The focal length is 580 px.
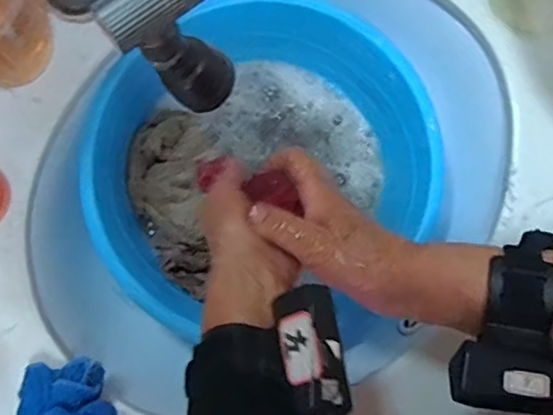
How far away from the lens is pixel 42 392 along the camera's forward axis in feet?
1.341

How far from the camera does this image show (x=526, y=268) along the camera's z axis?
346 mm

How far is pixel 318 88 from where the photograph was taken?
61.1 centimetres

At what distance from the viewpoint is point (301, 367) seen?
31.9 cm

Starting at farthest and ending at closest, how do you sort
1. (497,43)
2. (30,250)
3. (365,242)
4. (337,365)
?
(497,43)
(30,250)
(365,242)
(337,365)

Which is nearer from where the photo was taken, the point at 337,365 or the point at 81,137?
the point at 337,365

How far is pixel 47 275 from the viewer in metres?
0.474

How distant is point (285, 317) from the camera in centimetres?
33.7

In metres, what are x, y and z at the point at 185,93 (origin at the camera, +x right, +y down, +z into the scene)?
(-0.052, -0.065, 0.330)

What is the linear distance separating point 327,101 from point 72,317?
1.083ft

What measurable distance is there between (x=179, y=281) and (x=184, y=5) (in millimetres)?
330

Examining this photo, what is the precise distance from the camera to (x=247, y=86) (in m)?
0.610

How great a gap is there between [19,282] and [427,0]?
432 millimetres

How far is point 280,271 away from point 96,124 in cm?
23.7

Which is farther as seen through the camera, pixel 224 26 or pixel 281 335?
pixel 224 26

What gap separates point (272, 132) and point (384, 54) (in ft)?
0.474

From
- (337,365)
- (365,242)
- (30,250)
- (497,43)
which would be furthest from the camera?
(497,43)

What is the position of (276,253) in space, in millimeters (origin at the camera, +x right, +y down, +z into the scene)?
(-1, 31, 400)

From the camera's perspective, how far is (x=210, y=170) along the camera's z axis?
0.468 m

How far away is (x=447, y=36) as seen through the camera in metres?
0.546

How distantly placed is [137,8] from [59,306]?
0.299 meters

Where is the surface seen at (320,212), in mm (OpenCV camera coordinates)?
(29, 3, 392)
